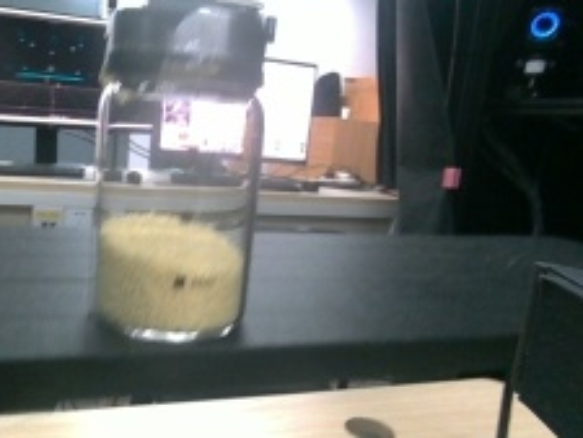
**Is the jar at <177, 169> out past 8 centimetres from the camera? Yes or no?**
Yes.

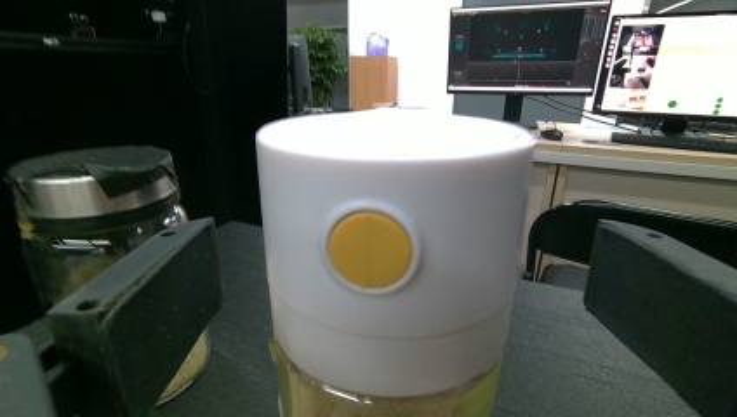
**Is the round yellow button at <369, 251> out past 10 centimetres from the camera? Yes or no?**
No.

